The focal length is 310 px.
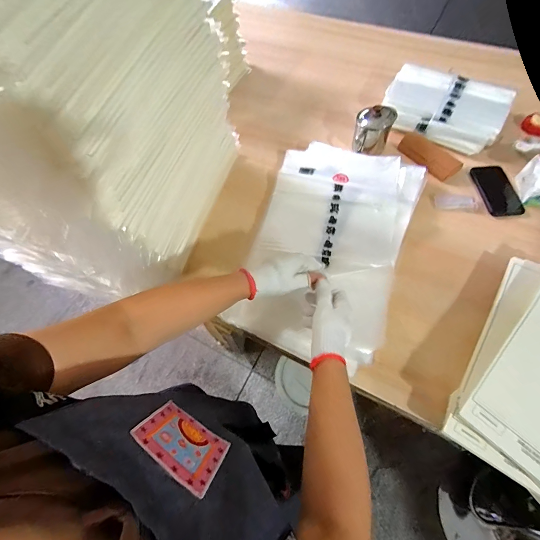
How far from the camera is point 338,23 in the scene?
3.486 ft

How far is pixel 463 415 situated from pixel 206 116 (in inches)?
26.33

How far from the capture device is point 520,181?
2.315 feet

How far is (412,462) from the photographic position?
114.4cm

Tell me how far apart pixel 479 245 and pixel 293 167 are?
1.504 ft

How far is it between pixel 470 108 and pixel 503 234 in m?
0.348

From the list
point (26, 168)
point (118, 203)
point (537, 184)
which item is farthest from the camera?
point (537, 184)

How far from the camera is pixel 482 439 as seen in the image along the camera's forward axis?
46.0cm

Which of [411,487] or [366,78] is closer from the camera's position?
[366,78]

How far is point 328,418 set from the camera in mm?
395

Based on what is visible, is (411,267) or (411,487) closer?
(411,267)

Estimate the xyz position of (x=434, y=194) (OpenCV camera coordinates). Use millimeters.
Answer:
(387, -177, 726)

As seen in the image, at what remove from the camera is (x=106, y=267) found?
1.421 ft

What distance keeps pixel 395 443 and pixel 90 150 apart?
1.338 metres

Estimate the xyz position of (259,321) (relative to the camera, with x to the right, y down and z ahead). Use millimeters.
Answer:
(-21, 102, 614)

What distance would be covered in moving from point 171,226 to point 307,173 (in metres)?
0.379

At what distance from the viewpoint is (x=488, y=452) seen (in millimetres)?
456

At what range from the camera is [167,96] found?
1.520 ft

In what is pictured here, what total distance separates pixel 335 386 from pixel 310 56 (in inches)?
41.93

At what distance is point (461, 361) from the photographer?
0.551 metres

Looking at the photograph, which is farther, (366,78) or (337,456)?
(366,78)

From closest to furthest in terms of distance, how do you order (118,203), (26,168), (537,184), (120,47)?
(26,168)
(120,47)
(118,203)
(537,184)

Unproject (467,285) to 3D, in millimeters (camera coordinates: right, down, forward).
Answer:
(400, 30, 625)
